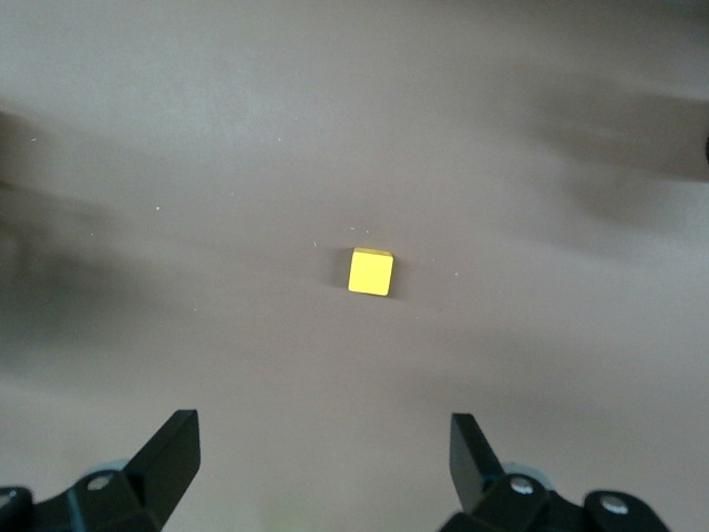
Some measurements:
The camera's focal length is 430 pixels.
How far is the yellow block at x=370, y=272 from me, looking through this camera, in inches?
20.9 inches.

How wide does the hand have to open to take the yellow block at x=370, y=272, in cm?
4.9 centimeters.

